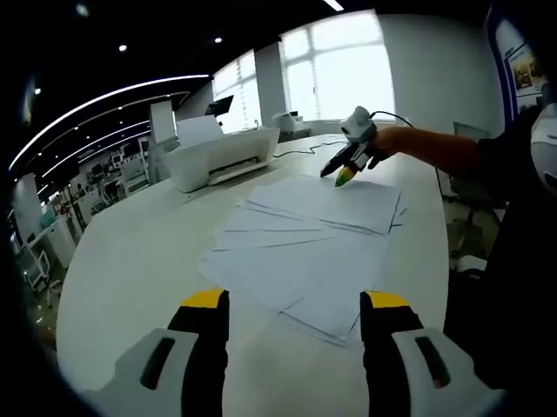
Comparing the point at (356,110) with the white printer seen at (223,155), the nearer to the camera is the point at (356,110).
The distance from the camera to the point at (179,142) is 64.6 cm.
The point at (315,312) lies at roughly 14.6 cm from the camera.
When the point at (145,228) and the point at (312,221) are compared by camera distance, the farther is the point at (145,228).
